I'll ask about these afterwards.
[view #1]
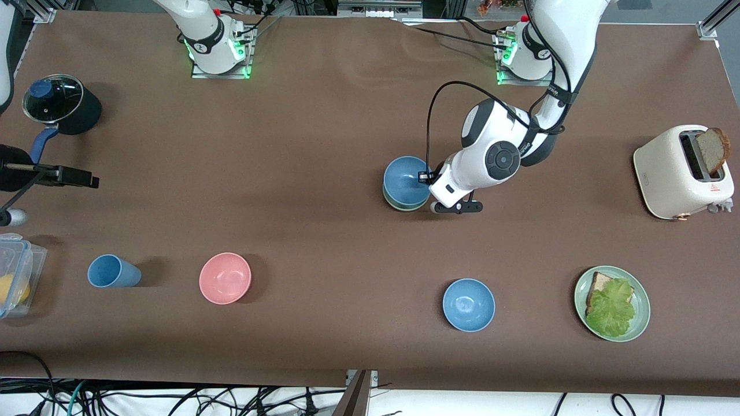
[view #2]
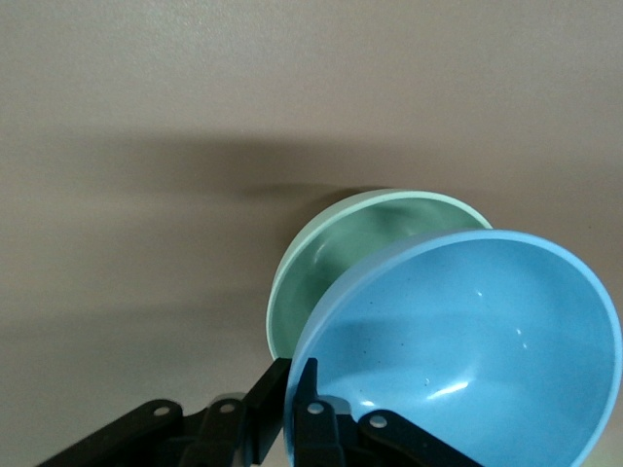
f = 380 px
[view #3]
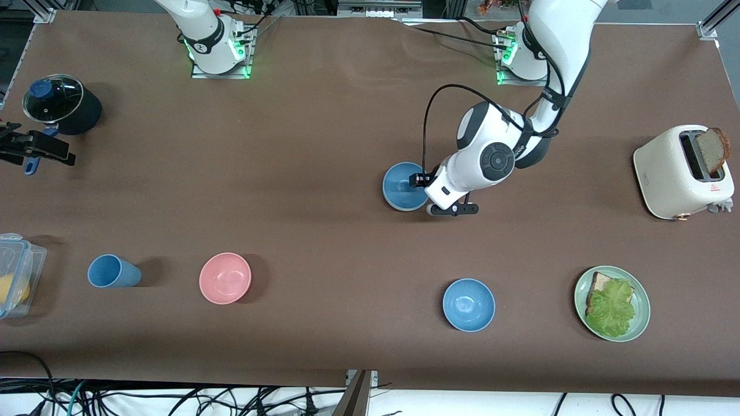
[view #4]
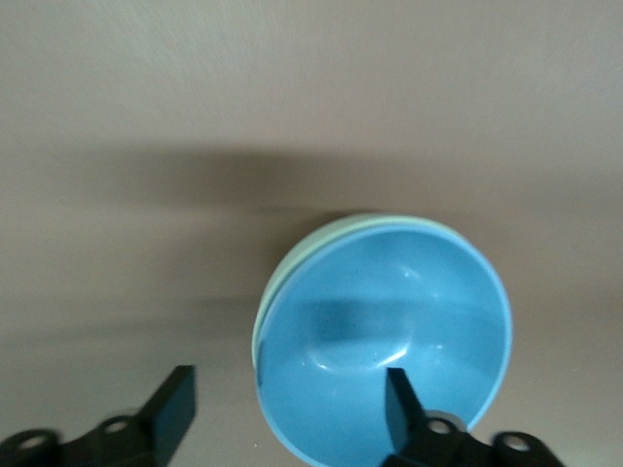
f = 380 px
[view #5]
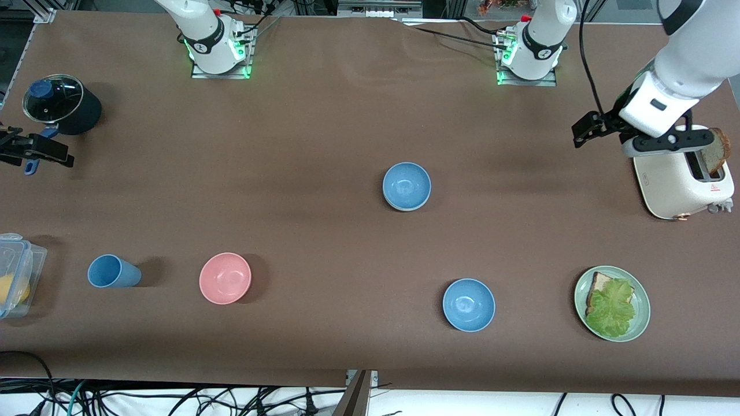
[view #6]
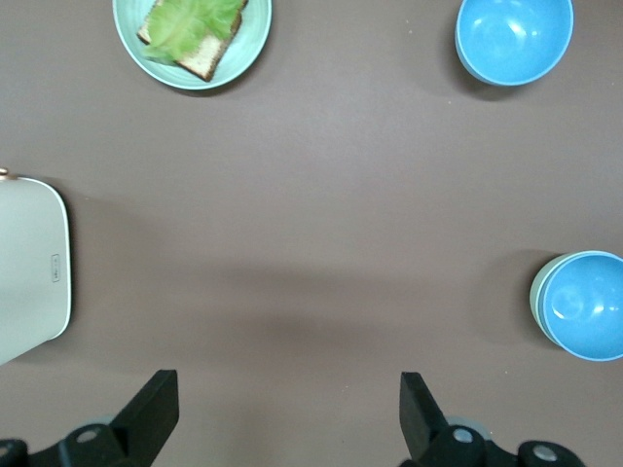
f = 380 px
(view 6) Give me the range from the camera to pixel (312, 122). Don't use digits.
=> Twenty inches.
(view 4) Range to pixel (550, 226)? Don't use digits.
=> Eleven inches.
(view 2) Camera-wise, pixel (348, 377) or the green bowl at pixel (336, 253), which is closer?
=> Pixel (348, 377).
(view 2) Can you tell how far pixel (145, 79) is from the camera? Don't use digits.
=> Seven inches.
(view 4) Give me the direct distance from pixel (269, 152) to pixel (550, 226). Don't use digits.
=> Eight inches.
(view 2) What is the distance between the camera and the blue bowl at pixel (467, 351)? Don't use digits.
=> Six inches.
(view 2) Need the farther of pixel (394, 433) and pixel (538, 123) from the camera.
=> Pixel (538, 123).
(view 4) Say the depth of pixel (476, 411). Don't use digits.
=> Nine inches.
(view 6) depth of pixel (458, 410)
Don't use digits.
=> Twenty-two inches.
